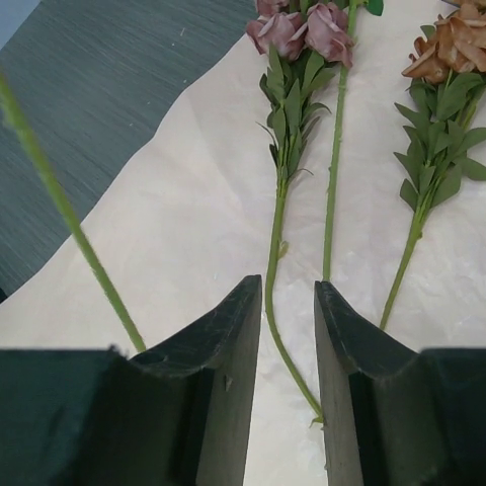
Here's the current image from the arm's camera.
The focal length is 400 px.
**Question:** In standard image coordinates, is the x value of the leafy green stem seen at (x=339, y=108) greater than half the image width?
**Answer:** yes

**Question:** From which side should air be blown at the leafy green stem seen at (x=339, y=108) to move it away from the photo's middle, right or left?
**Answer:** left

